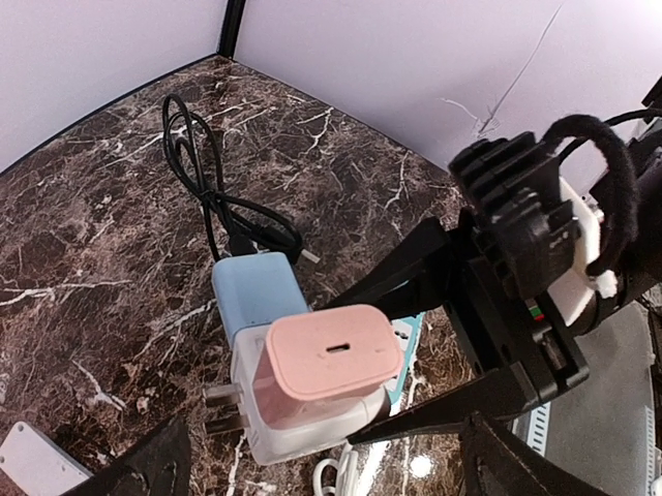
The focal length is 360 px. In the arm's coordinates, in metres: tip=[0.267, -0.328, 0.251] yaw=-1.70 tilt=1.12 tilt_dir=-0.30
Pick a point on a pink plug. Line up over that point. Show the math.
Pink plug: pixel (325, 359)
Spot straight below the gripper: (297, 451)
Error right in the picture ≈ -0.003 m
Error up in the picture ≈ 0.023 m
Picture right, in the arm's axes = (cos(yaw), sin(yaw)) = (cos(-1.70), sin(-1.70)) = (-0.129, -0.992)
Picture up, in the arm's axes = (-sin(yaw), cos(yaw)) = (0.992, -0.129)
Move = error right × picture right + error up × picture up = -0.003 × (-0.129, -0.992) + 0.023 × (0.992, -0.129) = (0.023, 0.000) m
New position = tip + move = (0.267, -0.328) + (0.023, 0.000) = (0.290, -0.328) m
Distance to move = √(0.023² + 0.000²) = 0.023 m
Lined up to begin with (within 0.02 m)? 0.023 ≥ 0.02, so no
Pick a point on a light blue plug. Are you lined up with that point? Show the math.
Light blue plug: pixel (256, 286)
Spot straight below the gripper: (297, 451)
Error right in the picture ≈ -0.020 m
Error up in the picture ≈ 0.078 m
Picture right, in the arm's axes = (cos(yaw), sin(yaw)) = (cos(-1.70), sin(-1.70)) = (-0.129, -0.992)
Picture up, in the arm's axes = (-sin(yaw), cos(yaw)) = (0.992, -0.129)
Move = error right × picture right + error up × picture up = -0.020 × (-0.129, -0.992) + 0.078 × (0.992, -0.129) = (0.080, 0.010) m
New position = tip + move = (0.267, -0.328) + (0.080, 0.010) = (0.347, -0.318) m
Distance to move = √(0.080² + 0.010²) = 0.081 m
Lined up (within 0.02 m)? 0.081 ≥ 0.02, so no
